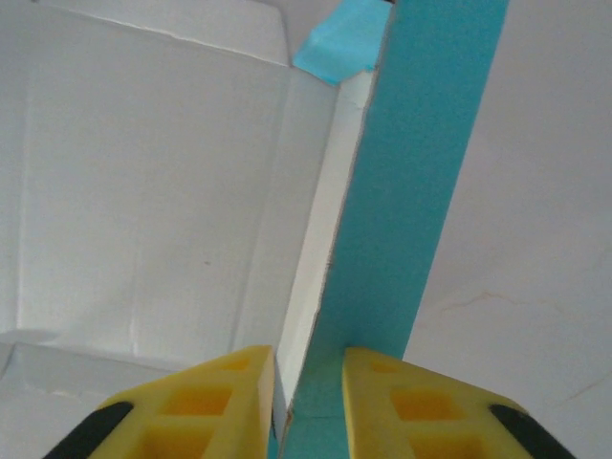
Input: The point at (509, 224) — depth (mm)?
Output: 222
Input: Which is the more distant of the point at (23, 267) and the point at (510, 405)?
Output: point at (23, 267)
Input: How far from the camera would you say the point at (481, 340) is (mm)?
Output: 240
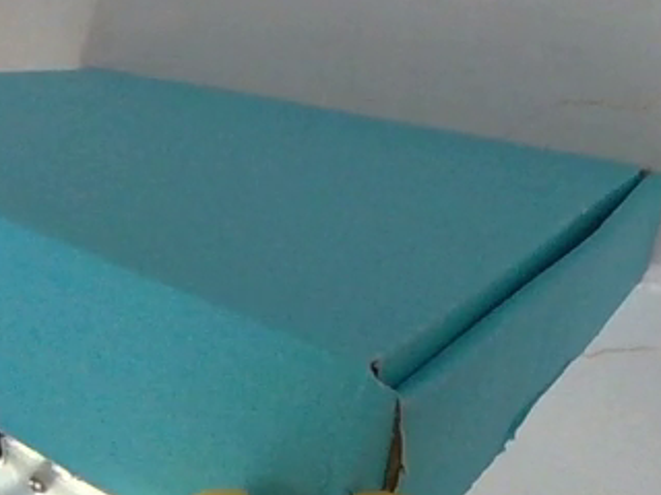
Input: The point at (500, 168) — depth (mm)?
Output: 187
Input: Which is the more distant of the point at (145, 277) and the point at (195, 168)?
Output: point at (195, 168)
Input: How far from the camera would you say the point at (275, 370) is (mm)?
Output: 95
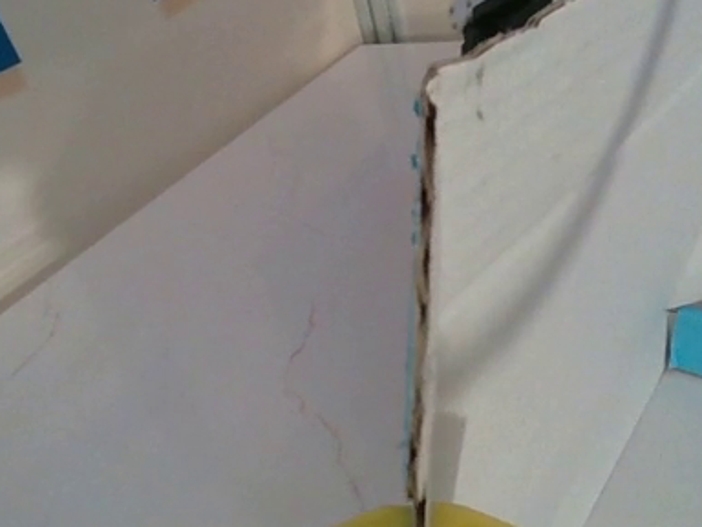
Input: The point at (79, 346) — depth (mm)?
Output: 430
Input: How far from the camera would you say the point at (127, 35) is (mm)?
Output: 571
